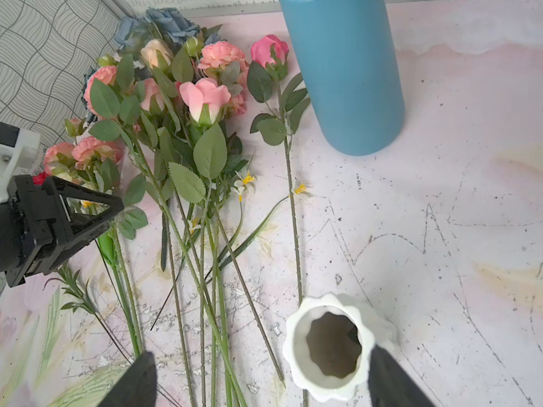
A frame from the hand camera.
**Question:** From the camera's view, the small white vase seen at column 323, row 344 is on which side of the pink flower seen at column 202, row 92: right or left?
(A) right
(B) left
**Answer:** (A)

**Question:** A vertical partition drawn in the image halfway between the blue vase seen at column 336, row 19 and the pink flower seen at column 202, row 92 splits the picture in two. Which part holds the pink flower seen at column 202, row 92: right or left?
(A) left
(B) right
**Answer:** (A)

